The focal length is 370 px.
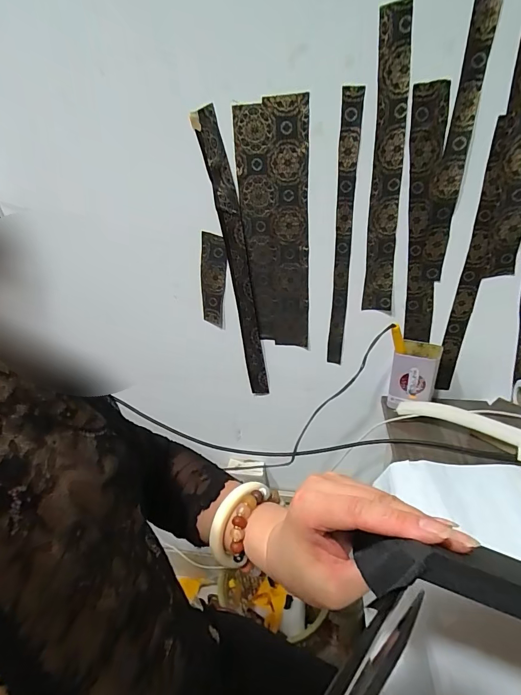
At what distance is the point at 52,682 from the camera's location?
0.19m

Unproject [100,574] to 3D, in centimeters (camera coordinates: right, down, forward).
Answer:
(-9.7, 13.7, 22.3)

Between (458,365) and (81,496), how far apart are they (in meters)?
0.66

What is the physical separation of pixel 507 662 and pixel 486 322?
1.547ft

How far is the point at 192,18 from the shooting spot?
602 mm

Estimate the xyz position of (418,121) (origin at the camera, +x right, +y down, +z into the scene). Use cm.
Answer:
(21.9, -31.4, 51.3)

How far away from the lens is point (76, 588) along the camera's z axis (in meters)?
0.21

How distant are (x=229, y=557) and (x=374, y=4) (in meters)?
0.64

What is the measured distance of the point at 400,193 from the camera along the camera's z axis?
0.56m

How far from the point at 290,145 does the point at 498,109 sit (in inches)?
11.07

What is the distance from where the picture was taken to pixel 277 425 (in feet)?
2.68

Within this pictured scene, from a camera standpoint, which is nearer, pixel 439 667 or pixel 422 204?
pixel 439 667

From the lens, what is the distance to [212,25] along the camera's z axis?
1.928ft

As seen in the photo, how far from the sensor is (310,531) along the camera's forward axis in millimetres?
237

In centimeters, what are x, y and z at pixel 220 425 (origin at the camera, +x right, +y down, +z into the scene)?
(-9.2, 17.9, 84.6)

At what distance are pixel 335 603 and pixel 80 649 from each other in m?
0.15

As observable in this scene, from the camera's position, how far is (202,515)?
0.35m

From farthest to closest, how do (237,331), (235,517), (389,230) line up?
(237,331), (389,230), (235,517)

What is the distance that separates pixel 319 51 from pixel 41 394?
606 mm

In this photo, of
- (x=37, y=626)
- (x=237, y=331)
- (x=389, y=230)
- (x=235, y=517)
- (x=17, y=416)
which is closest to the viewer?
(x=37, y=626)

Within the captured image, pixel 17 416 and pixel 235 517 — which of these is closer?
pixel 17 416

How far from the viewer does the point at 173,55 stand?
73.3 cm

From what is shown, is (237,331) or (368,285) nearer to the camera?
(368,285)
